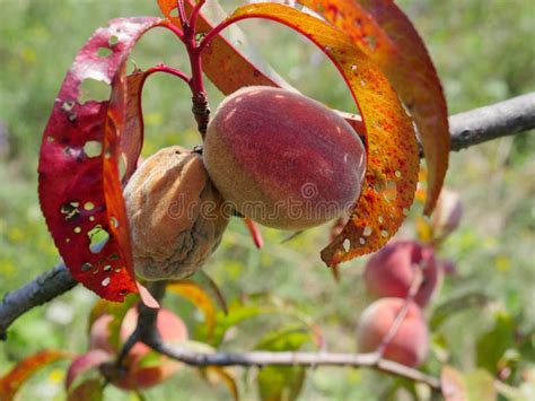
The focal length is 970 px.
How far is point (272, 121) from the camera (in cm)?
31.8
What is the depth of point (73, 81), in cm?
28.2
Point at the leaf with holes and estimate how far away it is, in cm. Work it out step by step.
Location: (93, 162)
Edge pixels: (88, 286), (99, 28)
Span in pixels = sqrt((99 - 88)^2 + (286 - 28)^2) = 258 px
Real span ≈ 7.7 cm
Distance = focal length * real span / span in pixels = 970 * 7.7 / 258 = 28.9 cm
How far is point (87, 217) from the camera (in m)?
0.297
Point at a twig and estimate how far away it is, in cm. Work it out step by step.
Location: (295, 362)
Edge pixels: (148, 343), (439, 382)
Span in pixels = sqrt((439 - 148)^2 + (382 - 343)^2) = 294 px
Real span ≈ 14.1 cm
Distance = focal length * real span / span in pixels = 970 * 14.1 / 294 = 46.5 cm
